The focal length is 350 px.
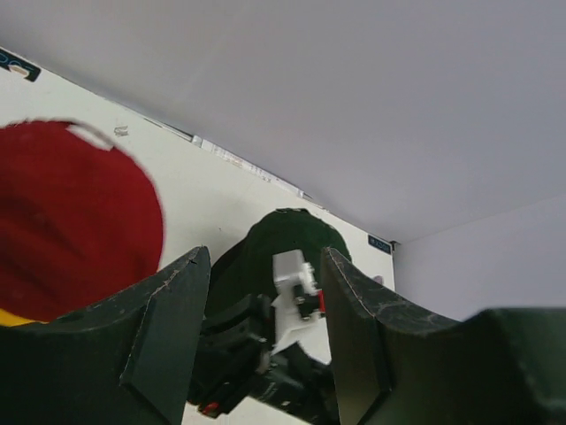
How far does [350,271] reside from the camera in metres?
0.110

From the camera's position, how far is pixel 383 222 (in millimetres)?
1030

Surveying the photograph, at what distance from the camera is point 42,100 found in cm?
58.8

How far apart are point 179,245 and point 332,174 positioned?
1.351ft

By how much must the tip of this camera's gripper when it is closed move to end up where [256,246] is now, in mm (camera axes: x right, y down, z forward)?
(-25, 31, 393)

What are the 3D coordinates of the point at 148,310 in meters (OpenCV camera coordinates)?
(-0.030, 0.022, 0.081)

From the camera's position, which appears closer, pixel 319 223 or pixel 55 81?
pixel 319 223

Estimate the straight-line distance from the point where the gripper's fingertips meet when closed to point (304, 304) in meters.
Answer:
0.142

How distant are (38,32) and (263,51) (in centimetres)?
37.7

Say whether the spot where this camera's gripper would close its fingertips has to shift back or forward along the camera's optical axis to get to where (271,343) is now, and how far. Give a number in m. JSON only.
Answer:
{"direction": "forward", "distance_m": 0.140}

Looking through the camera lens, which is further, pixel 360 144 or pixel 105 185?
pixel 360 144

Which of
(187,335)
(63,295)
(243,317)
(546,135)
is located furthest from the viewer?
(546,135)

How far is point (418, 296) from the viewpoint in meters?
1.018

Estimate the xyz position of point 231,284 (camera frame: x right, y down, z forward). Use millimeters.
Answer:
(-72, 109, 553)

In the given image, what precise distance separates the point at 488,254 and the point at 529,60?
1.731 feet

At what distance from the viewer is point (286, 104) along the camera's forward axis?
2.219 feet

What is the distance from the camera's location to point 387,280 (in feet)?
3.373

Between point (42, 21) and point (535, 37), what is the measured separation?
2.521 feet

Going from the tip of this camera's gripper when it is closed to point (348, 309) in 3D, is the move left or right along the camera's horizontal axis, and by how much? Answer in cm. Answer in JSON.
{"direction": "right", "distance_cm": 2.4}

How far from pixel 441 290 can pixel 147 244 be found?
3.010ft

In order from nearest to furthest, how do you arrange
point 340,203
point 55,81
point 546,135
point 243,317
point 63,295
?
point 63,295
point 243,317
point 55,81
point 546,135
point 340,203

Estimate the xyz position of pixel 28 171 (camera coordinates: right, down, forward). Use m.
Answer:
(-0.177, -0.032, 0.246)

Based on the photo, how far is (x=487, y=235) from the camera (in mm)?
929

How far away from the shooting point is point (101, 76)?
647mm

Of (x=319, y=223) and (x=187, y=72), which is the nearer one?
(x=319, y=223)

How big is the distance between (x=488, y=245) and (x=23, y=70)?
1.103m

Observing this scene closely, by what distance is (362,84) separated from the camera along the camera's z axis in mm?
618
